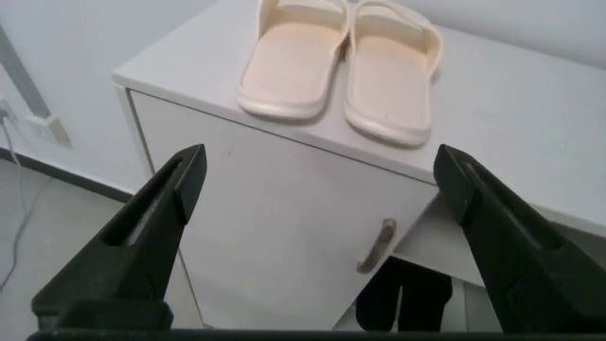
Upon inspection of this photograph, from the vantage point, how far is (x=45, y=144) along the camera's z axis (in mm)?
863

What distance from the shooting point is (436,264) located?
17.59 inches

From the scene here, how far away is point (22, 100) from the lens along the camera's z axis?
0.763 m

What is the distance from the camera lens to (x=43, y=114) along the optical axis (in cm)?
77.6

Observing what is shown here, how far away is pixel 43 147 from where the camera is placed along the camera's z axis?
0.875 metres

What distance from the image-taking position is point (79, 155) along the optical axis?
2.813ft

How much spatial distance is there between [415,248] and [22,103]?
95.8 cm

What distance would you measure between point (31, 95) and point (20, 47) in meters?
0.132

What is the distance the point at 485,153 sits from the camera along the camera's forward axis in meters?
0.288

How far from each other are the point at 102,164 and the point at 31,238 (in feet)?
1.487

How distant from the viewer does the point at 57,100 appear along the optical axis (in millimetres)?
725

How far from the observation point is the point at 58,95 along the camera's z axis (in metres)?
0.712

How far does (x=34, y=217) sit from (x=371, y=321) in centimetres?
116.7

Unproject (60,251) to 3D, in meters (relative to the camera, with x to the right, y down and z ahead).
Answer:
(-0.782, 0.270, 1.004)

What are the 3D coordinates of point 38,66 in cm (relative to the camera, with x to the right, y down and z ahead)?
(-56.5, -22.0, 66.7)

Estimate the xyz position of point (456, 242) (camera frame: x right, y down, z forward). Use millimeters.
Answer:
(234, 110, 462)

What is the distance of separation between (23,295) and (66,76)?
0.697 metres
